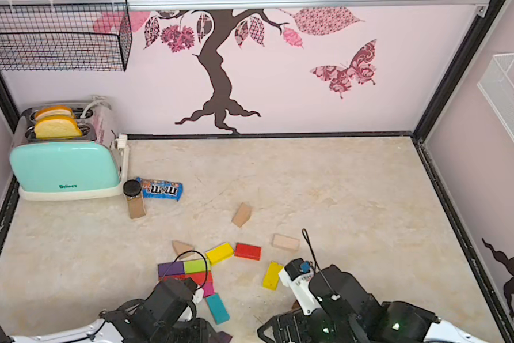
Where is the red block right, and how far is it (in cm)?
(243, 251), 98.5 cm
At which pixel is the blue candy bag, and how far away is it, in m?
(155, 188), 1.100 m
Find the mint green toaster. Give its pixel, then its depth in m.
(64, 150), 0.976 m
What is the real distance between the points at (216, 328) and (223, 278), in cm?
11.1
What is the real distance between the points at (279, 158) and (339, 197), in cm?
19.5
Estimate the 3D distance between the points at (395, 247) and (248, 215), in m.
0.358
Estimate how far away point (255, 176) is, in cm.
114.9
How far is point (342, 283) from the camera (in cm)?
60.1
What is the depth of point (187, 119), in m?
1.236
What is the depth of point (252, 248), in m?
1.012
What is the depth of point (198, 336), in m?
0.746
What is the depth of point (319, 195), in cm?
110.2
